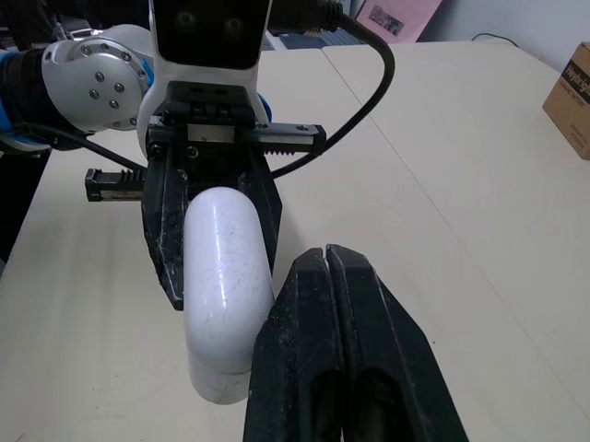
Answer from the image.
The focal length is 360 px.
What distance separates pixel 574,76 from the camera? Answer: approx. 48.4 centimeters
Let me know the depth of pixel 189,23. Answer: approx. 13.1 centimeters
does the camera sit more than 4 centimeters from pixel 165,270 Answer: yes
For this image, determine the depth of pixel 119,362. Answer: approx. 23.4 centimeters
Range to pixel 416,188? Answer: approx. 38.2 centimeters
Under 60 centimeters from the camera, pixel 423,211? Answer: yes
